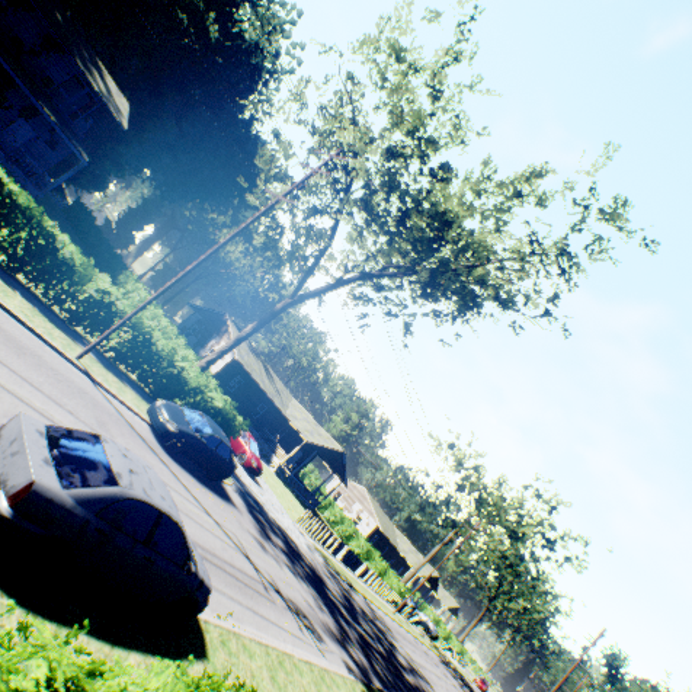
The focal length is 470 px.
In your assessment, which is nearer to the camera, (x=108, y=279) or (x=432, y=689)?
(x=108, y=279)

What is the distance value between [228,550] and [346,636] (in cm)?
923

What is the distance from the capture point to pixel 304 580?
834 inches

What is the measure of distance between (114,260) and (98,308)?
27867 millimetres

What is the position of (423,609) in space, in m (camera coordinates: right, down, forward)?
(12.62, 44.11, 81.77)

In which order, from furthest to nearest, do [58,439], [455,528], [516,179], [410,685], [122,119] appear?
[455,528], [122,119], [410,685], [516,179], [58,439]

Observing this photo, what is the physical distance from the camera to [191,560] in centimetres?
778

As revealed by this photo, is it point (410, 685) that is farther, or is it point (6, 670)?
point (410, 685)

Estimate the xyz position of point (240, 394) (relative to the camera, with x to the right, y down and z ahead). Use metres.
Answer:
(-10.43, 4.70, 44.91)

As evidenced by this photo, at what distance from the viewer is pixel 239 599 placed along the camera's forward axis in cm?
1233

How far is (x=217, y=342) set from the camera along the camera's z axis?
146 feet

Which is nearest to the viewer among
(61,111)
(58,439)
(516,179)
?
(58,439)

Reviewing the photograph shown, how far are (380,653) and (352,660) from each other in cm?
724

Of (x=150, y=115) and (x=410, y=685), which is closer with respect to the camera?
(x=410, y=685)

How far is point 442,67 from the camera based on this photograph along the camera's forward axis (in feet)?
56.9

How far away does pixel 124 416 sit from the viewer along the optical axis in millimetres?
15120

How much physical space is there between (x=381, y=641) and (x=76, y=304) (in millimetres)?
24492

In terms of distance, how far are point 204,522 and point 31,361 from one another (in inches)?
275

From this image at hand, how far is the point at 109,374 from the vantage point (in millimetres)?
16958

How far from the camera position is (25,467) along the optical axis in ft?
18.3

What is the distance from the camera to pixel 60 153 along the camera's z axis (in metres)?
29.6

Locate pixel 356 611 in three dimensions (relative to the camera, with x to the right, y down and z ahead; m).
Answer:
(0.49, 15.25, 27.76)

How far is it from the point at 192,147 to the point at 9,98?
2784 centimetres
